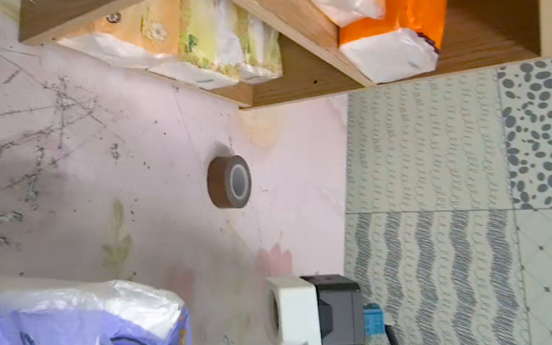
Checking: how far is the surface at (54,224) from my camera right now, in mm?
Somewhere near 322 millimetres.

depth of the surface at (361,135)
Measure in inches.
Its depth is about 39.9 inches.

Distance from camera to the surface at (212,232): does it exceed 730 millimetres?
No.

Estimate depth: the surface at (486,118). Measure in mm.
I'd say 909 millimetres.

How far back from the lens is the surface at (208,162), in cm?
50.8 centimetres from the camera.

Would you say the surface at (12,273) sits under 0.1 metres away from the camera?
No.

